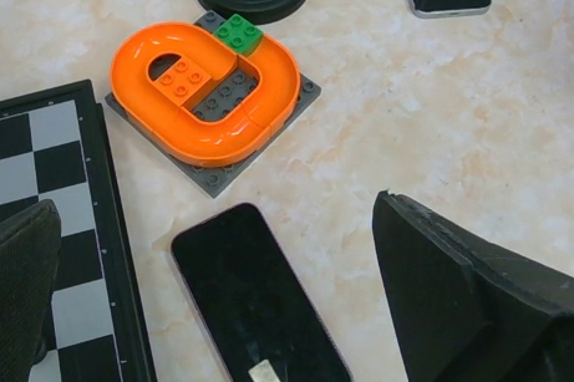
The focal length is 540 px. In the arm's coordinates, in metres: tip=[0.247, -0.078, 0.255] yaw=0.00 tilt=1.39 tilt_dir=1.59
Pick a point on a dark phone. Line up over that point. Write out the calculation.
Dark phone: pixel (282, 360)
Where the gripper would land: (249, 347)
Offset right in the image ≈ 0.021 m
Offset up in the image ≈ -0.007 m
Image right, in the arm's axes = (cos(yaw), sin(yaw)) = (cos(0.00), sin(0.00)) = (1.000, 0.000)
Image up, in the arm's axes = (-sin(yaw), cos(yaw)) = (0.000, 1.000)
Move = offset right × image right + offset up × image up = 0.021 × (1.000, 0.000) + (-0.007) × (0.000, 1.000) = (0.021, -0.007) m
New position = tip + move = (0.247, -0.078) + (0.021, -0.007) = (0.268, -0.085) m
Length of the move = √(0.021² + (-0.007)²) = 0.022 m
Lined up before moving (within 0.02 m)? 0.022 ≥ 0.02, so no
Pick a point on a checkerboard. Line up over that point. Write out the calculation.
Checkerboard: pixel (3, 154)
Where the gripper would land: (249, 347)
Offset right in the image ≈ -0.177 m
Offset up in the image ≈ 0.129 m
Image right, in the arm's axes = (cos(yaw), sin(yaw)) = (cos(0.00), sin(0.00)) = (1.000, 0.000)
Image up, in the arm's axes = (-sin(yaw), cos(yaw)) = (0.000, 1.000)
Move = offset right × image right + offset up × image up = -0.177 × (1.000, 0.000) + 0.129 × (0.000, 1.000) = (-0.177, 0.129) m
New position = tip + move = (0.247, -0.078) + (-0.177, 0.129) = (0.070, 0.051) m
Length of the move = √((-0.177)² + 0.129²) = 0.219 m
Lined up before moving (within 0.02 m)? 0.219 ≥ 0.02, so no
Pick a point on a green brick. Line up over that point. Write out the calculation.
Green brick: pixel (238, 32)
Where the gripper would land: (249, 347)
Offset right in the image ≈ -0.003 m
Offset up in the image ≈ 0.243 m
Image right, in the arm's axes = (cos(yaw), sin(yaw)) = (cos(0.00), sin(0.00)) = (1.000, 0.000)
Image up, in the arm's axes = (-sin(yaw), cos(yaw)) = (0.000, 1.000)
Move = offset right × image right + offset up × image up = -0.003 × (1.000, 0.000) + 0.243 × (0.000, 1.000) = (-0.003, 0.243) m
New position = tip + move = (0.247, -0.078) + (-0.003, 0.243) = (0.244, 0.165) m
Length of the move = √((-0.003)² + 0.243²) = 0.243 m
Lined up before moving (within 0.02 m)? 0.243 ≥ 0.02, so no
